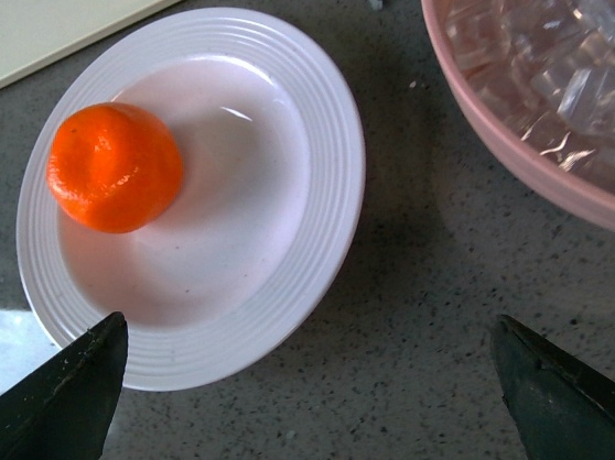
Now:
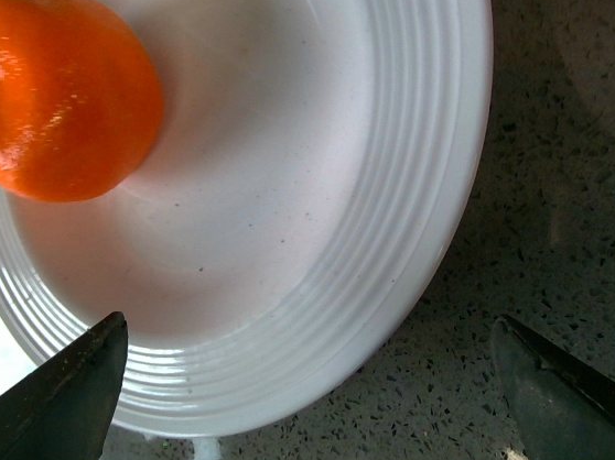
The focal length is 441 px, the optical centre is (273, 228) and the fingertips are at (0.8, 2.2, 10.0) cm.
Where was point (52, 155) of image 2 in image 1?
[114, 201]
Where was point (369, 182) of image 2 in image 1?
[300, 241]
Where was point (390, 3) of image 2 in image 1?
[321, 154]
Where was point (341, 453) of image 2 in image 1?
[262, 423]
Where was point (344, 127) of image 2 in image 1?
[291, 212]
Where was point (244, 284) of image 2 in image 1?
[216, 299]
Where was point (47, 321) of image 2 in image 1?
[71, 312]
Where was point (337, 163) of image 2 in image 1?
[285, 232]
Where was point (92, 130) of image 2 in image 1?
[141, 190]
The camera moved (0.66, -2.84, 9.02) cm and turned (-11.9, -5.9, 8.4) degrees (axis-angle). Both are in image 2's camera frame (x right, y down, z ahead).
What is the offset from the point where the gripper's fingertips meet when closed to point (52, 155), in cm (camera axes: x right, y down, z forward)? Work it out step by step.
Same point in image 1: (114, 201)
Lens distortion: small
Corrected for the turn = (114, 201) rotated by (11.9, 5.9, -8.4) degrees = (151, 130)
Parallax in x = 151 − 52 = 99 px
Pixels from centre = 151 − 273 = -122 px
Depth = (focal length × move right − pixels from centre × move ahead) ÷ parallax = (441 × 0.66 − (-122) × 9.02) ÷ 99 = (291.06 − (-1100.44)) ÷ 99 = 1391.5 ÷ 99 = 14.1 cm
Right of the camera = (x − centre x) × depth ÷ focal length = (52 − 273) × 14.1 ÷ 441 = -7.1 cm
Down from the camera = (y − centre y) × depth ÷ focal length = (155 − 228) × 14.1 ÷ 441 = -2.3 cm
Offset = (right, down, depth) − fingertips = (-7.1, -2.3, 14.1) − (0.8, 2.2, 10.0) = (-7.9, -4.5, 4.1) cm
Between the fingers? no
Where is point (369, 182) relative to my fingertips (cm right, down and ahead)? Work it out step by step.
Same point in image 1: (300, 241)
Lens distortion: small
Corrected for the turn = (300, 241) rotated by (11.9, 5.9, -8.4) degrees = (342, 141)
Parallax in y = 141 − 182 = -41 px
Pixels from centre = 141 − 228 = -87 px
Depth = (focal length × move down − pixels from centre × move ahead) ÷ parallax = (441 × (-2.84) − (-87) × 9.02) ÷ (-41) = (-1252.44 − (-784.74)) ÷ (-41) = -467.7 ÷ (-41) = 11.4 cm
Right of the camera = (x − centre x) × depth ÷ focal length = (369 − 273) × 11.4 ÷ 441 = 2.5 cm
Down from the camera = (y − centre y) × depth ÷ focal length = (182 − 228) × 11.4 ÷ 441 = -1.2 cm
Offset = (right, down, depth) − fingertips = (2.5, -1.2, 11.4) − (0.8, 2.2, 10.0) = (1.7, -3.4, 1.4) cm
Between the fingers? no
